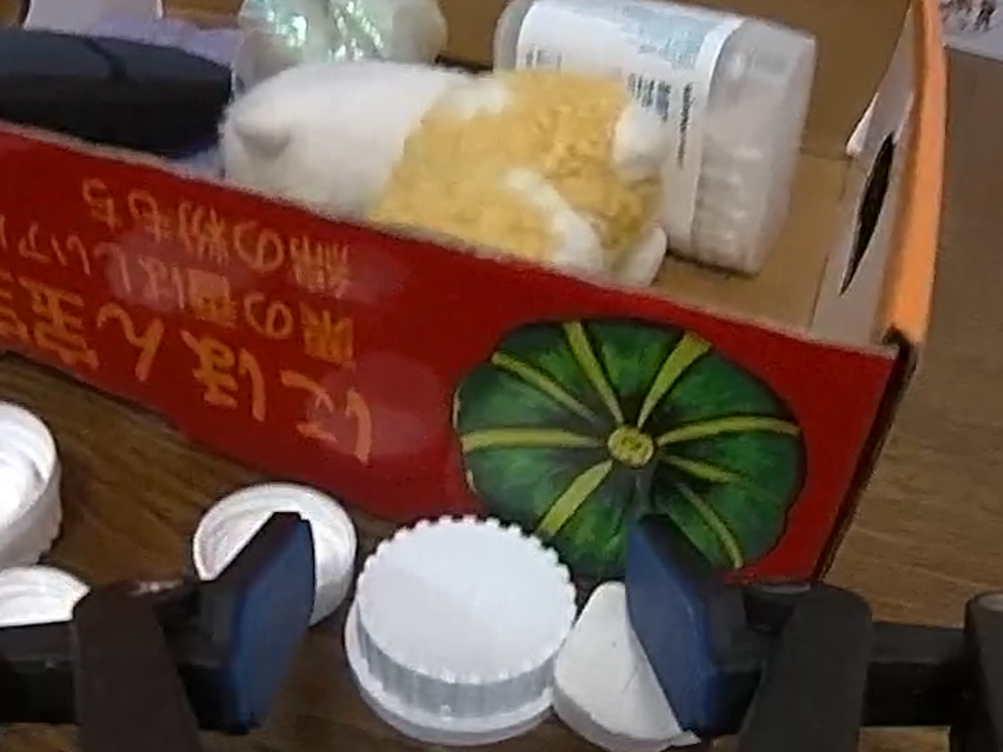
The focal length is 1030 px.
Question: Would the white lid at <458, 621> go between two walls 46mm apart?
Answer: yes

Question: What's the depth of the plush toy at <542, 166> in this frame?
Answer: It's roughly 217mm from the lens.

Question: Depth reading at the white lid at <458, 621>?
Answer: That's 162mm.

